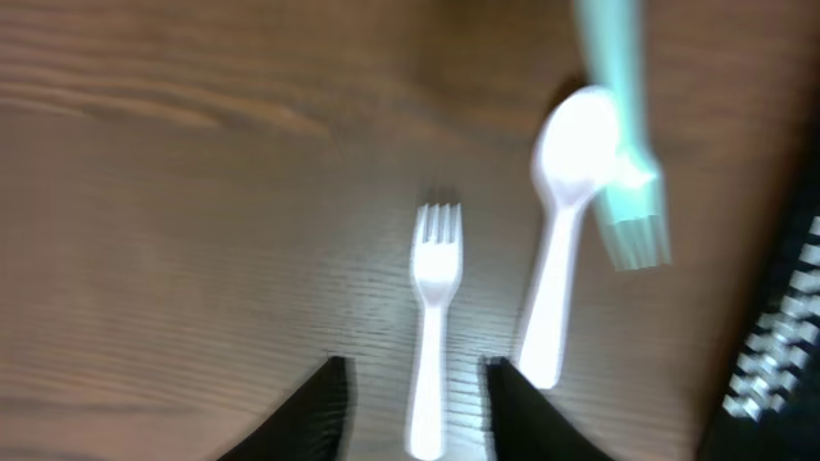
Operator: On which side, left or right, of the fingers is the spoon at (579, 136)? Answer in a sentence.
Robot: With respect to the fingers, the spoon at (579, 136) is located on the right.
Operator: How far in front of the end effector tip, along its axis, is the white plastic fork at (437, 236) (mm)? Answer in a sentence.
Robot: In the gripper's forward direction, the gap from the tips to the white plastic fork at (437, 236) measures 126 millimetres.
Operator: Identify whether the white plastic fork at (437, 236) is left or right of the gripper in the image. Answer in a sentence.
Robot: With the gripper as reference, the white plastic fork at (437, 236) sits to the right.
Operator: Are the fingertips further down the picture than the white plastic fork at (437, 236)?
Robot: Yes.
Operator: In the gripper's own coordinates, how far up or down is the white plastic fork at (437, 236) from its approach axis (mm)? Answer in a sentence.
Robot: In the tool frame, the vertical correction needed to align with the white plastic fork at (437, 236) is 28 millimetres down.
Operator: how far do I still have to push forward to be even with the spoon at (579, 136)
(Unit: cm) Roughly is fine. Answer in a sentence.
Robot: Looking down the gripper's axis, the fingertips are behind the spoon at (579, 136) by 12 centimetres.
